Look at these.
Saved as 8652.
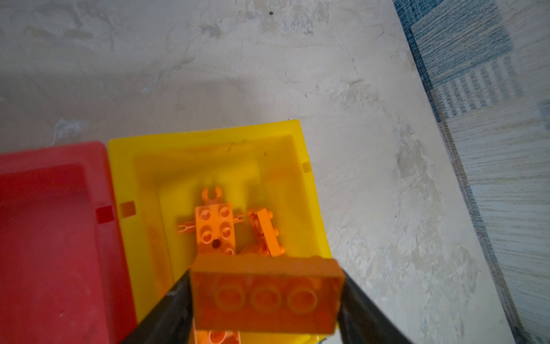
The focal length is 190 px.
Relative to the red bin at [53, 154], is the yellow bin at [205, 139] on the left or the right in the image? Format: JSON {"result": "right"}
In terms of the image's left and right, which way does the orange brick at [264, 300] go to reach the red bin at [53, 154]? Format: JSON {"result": "left"}
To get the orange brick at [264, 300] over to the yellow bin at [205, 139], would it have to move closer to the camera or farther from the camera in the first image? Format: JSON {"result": "farther"}
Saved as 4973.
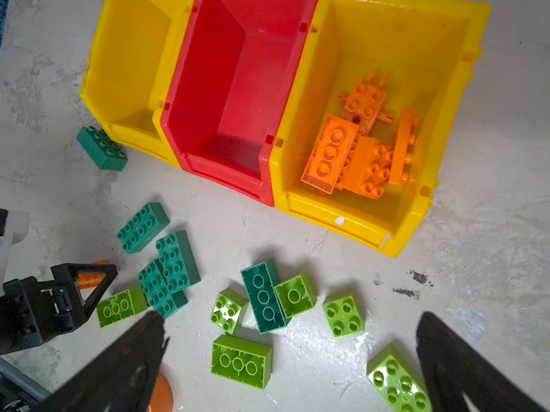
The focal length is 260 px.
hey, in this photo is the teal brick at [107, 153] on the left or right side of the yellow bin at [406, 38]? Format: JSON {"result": "left"}
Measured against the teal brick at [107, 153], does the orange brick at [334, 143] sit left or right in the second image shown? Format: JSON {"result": "right"}
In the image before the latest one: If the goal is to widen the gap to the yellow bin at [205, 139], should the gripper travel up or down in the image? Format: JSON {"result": "down"}
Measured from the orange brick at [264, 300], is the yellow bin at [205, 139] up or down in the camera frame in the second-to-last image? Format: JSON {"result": "up"}
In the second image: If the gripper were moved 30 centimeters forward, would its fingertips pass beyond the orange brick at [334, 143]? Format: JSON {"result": true}
